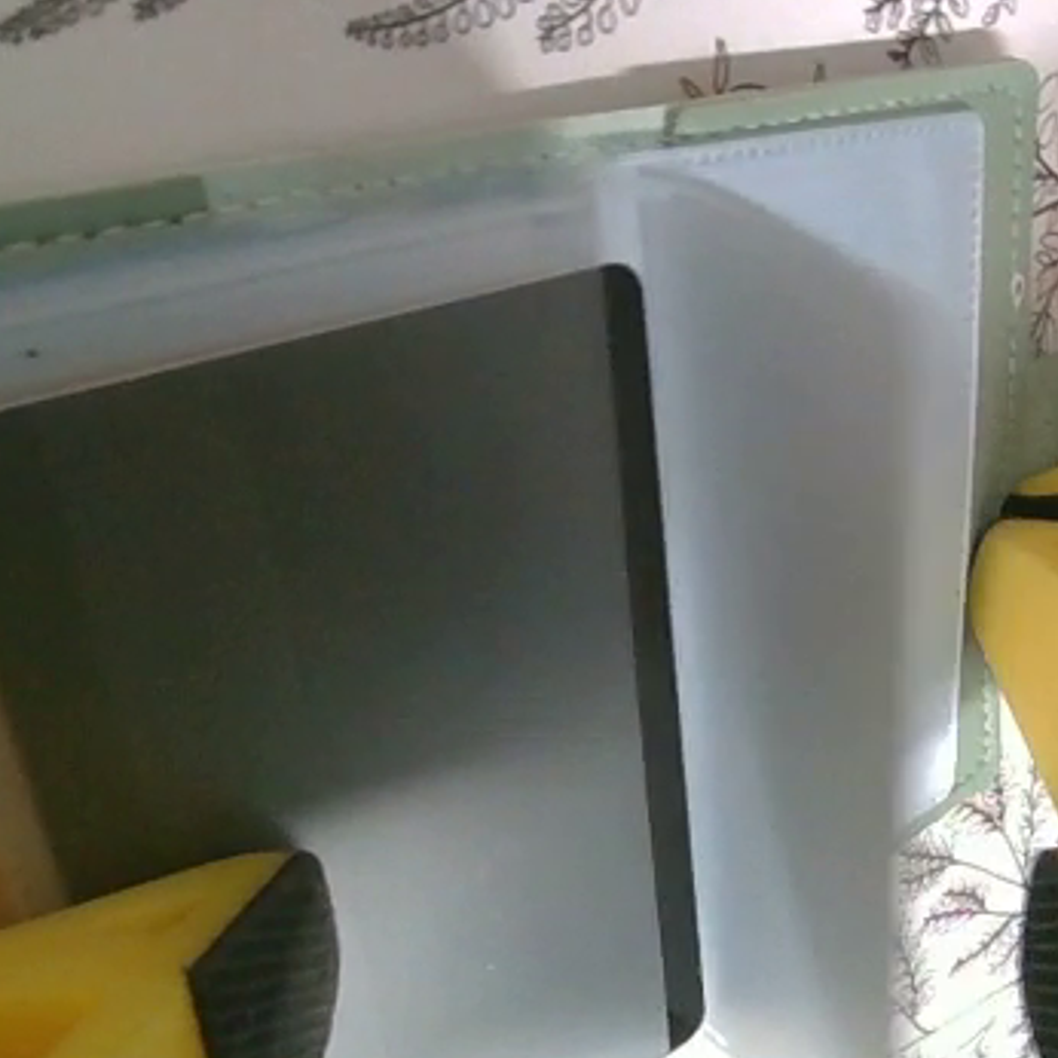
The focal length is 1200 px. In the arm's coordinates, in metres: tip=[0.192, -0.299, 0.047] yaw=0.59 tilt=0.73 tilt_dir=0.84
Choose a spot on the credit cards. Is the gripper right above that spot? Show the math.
Credit cards: at (307, 652)
Spot straight below the gripper: (480, 767)
Error right in the image ≈ -0.016 m
Error up in the image ≈ 0.017 m
Image right, in the arm's axes = (cos(yaw), sin(yaw)) = (cos(0.59), sin(0.59)) = (0.831, 0.556)
Image up, in the arm's axes = (-sin(yaw), cos(yaw)) = (-0.556, 0.831)
Move = error right × image right + error up × image up = -0.016 × (0.831, 0.556) + 0.017 × (-0.556, 0.831) = (-0.023, 0.005) m
Target = tip + move = (0.192, -0.299) + (-0.023, 0.005) = (0.169, -0.294) m
Distance to move = √((-0.023)² + 0.005²) = 0.024 m
Lined up (within 0.02 m)? 0.024 ≥ 0.02, so no
